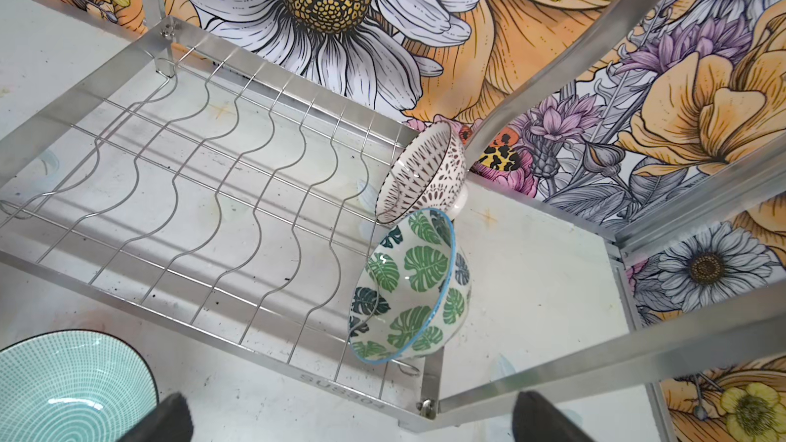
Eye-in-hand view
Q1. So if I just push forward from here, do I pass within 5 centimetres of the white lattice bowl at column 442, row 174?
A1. Nope.

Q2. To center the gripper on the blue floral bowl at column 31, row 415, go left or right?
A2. Left.

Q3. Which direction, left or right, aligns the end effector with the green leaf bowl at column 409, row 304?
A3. Right.

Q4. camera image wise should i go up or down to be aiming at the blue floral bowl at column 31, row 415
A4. Down.

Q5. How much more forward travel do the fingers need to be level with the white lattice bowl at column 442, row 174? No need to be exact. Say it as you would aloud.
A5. Twenty-one centimetres.

